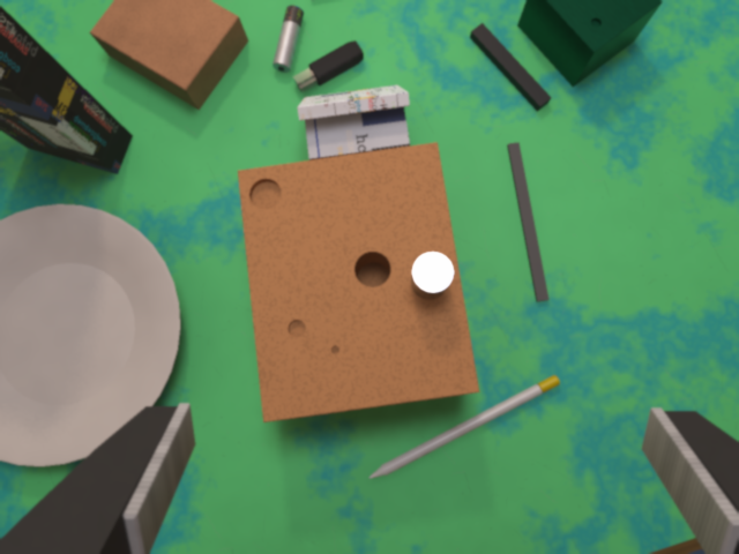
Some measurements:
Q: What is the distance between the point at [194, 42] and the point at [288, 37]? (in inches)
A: 3 inches
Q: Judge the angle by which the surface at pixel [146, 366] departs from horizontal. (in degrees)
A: 29°
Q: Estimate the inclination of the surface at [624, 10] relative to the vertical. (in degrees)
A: 90°
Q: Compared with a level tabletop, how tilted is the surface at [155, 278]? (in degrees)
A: 29°
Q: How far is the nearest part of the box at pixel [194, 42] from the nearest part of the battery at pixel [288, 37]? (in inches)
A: 1 inch
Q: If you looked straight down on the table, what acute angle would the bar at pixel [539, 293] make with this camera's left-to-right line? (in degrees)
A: 82°
